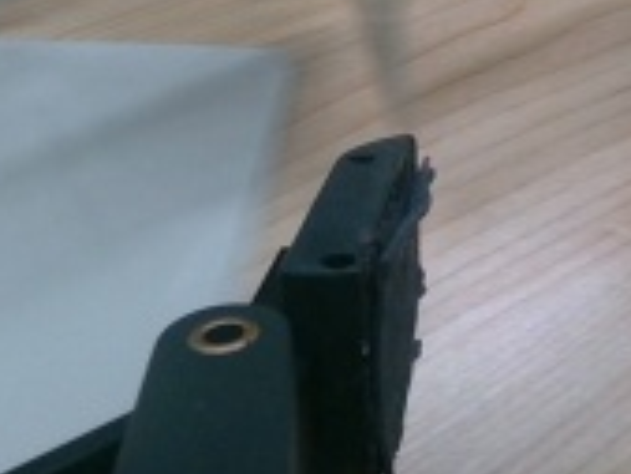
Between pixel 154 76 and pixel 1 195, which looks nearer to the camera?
pixel 1 195

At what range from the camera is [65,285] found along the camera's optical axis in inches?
6.60

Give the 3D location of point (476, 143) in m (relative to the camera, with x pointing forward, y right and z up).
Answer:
(0.186, 0.038, 0.022)

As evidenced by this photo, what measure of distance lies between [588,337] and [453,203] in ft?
0.139

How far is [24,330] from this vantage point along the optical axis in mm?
162

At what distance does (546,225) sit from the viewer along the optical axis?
0.553ft

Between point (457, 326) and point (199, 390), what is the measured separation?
3.74 inches

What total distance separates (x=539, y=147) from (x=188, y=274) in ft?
0.270

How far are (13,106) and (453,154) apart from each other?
10.3 centimetres

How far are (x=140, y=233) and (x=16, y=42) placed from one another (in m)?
0.076

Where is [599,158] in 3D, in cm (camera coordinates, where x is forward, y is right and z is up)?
(18.0, 6.6, 1.8)

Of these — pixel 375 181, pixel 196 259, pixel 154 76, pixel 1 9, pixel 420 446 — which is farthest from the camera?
pixel 1 9

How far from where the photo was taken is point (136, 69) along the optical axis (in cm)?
21.0

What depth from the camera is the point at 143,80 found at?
207mm

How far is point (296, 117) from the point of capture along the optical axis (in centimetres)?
19.5

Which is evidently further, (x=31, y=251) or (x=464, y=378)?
(x=31, y=251)

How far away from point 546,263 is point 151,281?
7.8 cm

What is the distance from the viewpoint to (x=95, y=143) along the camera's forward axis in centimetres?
19.3

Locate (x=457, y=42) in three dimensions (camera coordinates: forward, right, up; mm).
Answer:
(211, 38, 52)

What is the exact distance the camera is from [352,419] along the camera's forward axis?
3.09 inches

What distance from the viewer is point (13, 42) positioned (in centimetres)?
21.9

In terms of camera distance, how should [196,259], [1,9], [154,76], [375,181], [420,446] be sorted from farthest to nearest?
1. [1,9]
2. [154,76]
3. [196,259]
4. [420,446]
5. [375,181]
